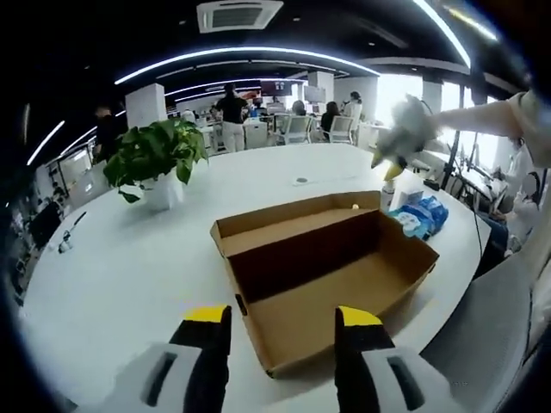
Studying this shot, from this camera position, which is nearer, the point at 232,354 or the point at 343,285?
the point at 232,354

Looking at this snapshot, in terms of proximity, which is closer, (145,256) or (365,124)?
(145,256)

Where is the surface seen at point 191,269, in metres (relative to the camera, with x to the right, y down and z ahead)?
(-0.184, 0.090, 0.320)

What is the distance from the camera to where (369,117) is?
403.9cm

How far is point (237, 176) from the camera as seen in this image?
68.5 cm

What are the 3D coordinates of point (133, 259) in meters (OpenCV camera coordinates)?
(-0.376, 0.087, 0.330)

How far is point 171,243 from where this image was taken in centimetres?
37.8

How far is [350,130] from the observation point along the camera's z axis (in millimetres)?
2720

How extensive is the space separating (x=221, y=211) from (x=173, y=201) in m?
0.193

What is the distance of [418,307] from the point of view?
23.1cm

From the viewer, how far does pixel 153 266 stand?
31.8 centimetres

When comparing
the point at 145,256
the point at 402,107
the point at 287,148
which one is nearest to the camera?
the point at 402,107

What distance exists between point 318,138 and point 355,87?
3.207 meters

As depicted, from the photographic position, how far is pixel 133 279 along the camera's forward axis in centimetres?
28.4

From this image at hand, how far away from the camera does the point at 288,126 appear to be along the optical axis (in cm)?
239.6

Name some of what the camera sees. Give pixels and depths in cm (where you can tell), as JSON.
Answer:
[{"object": "round table", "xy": [112, 267]}, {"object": "potted green plant", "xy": [158, 156], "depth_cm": 37.3}, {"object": "brown cardboard shoe box", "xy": [331, 275], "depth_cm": 30.6}]

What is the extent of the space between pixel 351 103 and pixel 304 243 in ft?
10.775

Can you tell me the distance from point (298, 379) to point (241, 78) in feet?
22.691
